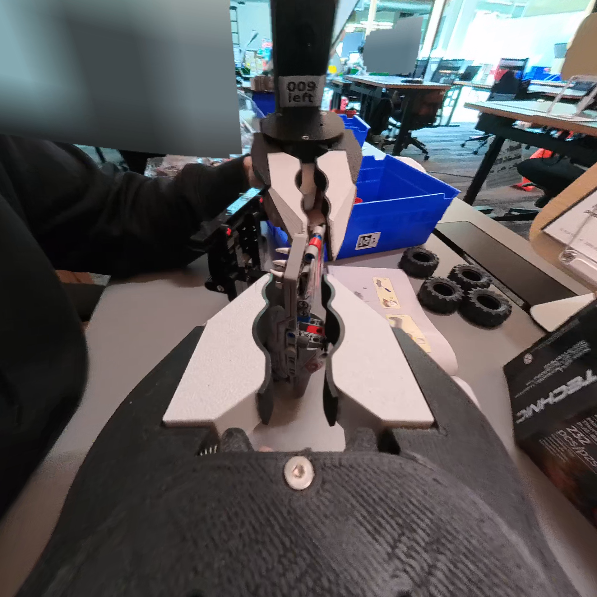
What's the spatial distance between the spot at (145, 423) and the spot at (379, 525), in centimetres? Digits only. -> 5.6
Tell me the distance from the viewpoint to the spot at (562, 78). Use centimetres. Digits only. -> 129.4
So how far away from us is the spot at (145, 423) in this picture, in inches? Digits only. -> 2.4
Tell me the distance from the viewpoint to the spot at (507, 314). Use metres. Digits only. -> 0.318
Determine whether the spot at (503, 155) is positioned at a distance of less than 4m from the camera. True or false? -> True
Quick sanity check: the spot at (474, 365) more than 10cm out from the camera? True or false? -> True
